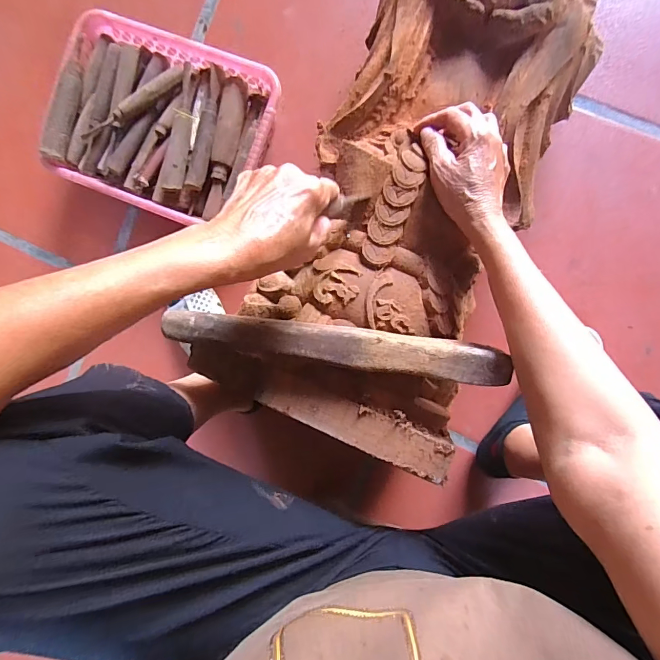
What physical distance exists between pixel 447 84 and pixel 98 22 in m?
0.510

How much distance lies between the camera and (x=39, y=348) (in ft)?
0.713

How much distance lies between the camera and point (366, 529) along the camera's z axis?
0.421m

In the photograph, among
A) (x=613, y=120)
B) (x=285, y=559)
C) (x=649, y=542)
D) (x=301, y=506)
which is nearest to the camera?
(x=649, y=542)

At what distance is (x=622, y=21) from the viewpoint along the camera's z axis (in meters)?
0.574

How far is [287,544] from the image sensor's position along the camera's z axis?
345 mm

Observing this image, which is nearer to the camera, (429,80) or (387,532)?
(387,532)

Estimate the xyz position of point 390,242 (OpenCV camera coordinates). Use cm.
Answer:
(6.4, -8.9, 41.6)

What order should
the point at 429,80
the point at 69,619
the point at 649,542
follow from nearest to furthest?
the point at 649,542
the point at 69,619
the point at 429,80

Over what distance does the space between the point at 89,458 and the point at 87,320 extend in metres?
0.086

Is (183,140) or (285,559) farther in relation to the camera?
(183,140)

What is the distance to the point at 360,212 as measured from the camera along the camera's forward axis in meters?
0.441

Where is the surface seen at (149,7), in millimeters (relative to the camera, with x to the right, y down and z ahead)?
(-284, -508, 664)

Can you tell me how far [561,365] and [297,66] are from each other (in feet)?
1.943

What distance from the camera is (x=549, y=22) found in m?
0.431

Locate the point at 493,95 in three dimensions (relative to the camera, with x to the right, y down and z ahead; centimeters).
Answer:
(18.7, -26.5, 46.1)

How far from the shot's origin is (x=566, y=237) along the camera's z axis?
1.906 feet

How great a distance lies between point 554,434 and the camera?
0.284 m

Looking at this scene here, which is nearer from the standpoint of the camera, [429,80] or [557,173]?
[429,80]

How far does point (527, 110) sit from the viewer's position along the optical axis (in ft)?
1.453

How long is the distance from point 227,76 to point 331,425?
0.507m

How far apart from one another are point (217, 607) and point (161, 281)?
24.4 centimetres

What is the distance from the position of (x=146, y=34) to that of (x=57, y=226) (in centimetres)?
33.0
